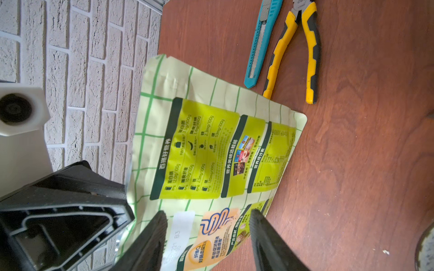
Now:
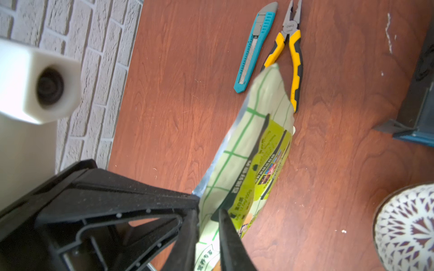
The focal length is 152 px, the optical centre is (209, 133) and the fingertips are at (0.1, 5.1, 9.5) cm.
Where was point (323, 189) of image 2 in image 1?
[354, 196]
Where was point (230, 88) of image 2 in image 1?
[240, 84]
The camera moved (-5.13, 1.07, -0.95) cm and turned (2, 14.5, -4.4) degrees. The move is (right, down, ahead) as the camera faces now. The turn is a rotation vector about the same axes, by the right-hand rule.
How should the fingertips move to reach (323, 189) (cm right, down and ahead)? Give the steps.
Match in image 1: (354, 196)
Lens distortion: small
Without the rotation = (354, 196) rotated by (-2, -14.5, 4.4) degrees = (291, 199)
Shift in x = 291 - 323 = -32 px
Pixels from centre = 291 - 209 = 82 px
Depth = (focal length · move right - pixels from centre · move ahead) / shift = (152 · (-5.13) - 82 · (-0.95)) / (-32) = (-779.76 - (-77.9)) / (-32) = -701.86 / (-32) = 21.9 cm
Right of the camera ≈ 16.5 cm
Down from the camera ≈ 7.6 cm
From the fingertips = (right, down, depth) - fingertips = (16.5, 7.6, 21.9) - (0.1, 5.1, 9.5) = (16.4, 2.5, 12.4) cm
Is that point where the fingertips would close? no
